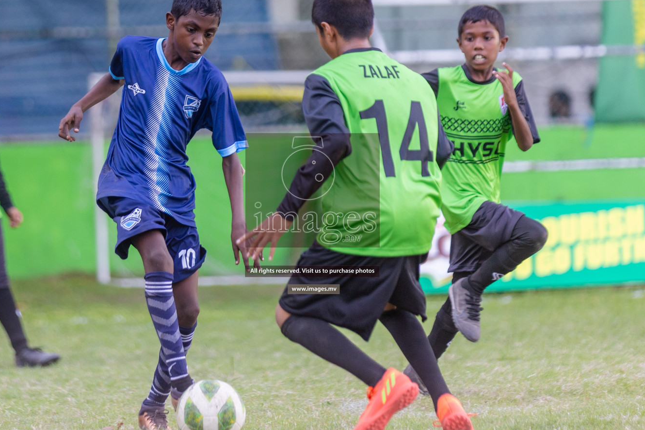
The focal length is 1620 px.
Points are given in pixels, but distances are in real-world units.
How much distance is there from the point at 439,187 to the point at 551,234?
38.9ft

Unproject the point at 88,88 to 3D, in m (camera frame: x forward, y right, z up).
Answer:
(23.03, -3.33, 1.81)

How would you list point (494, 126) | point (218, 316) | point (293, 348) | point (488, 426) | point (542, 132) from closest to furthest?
1. point (488, 426)
2. point (494, 126)
3. point (293, 348)
4. point (218, 316)
5. point (542, 132)

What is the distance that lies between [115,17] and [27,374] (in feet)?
44.6

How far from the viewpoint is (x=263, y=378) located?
10.5m

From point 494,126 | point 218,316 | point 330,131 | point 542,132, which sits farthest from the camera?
point 542,132

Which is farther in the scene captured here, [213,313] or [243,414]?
[213,313]

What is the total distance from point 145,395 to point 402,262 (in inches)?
136

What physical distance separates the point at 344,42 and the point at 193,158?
15.1m

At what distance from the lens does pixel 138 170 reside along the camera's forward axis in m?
7.65

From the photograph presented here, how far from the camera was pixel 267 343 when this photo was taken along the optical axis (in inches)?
542

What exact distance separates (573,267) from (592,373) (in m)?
8.75

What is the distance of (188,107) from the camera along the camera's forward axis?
782 centimetres

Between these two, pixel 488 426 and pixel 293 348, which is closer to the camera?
pixel 488 426

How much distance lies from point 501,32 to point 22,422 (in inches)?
142

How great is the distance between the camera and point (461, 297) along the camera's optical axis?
897cm

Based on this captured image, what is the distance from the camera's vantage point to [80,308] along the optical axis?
18.7 meters

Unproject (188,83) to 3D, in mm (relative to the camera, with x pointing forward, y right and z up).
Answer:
(7800, -645, 633)

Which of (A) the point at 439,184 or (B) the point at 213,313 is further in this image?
(B) the point at 213,313

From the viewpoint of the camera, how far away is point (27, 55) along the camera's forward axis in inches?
912

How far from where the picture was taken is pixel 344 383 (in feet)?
32.9

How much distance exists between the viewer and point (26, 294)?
65.3 feet

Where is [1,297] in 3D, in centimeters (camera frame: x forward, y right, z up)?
(1216, -241, -62)
